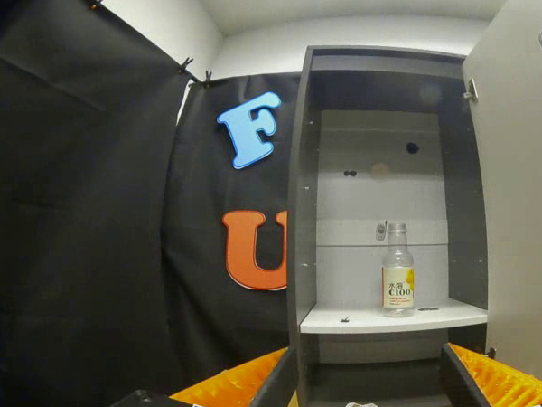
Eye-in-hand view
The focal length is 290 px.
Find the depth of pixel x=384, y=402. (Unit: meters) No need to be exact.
0.40 meters, roughly.
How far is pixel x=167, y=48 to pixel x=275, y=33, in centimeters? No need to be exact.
Somewhere around 81 centimeters.
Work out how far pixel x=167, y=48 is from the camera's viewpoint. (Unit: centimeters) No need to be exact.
Estimated at 146 centimeters.
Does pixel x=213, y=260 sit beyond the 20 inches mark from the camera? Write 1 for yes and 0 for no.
1
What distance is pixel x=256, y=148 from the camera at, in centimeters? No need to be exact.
That's 109 centimeters.
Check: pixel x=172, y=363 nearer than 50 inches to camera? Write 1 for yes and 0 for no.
1
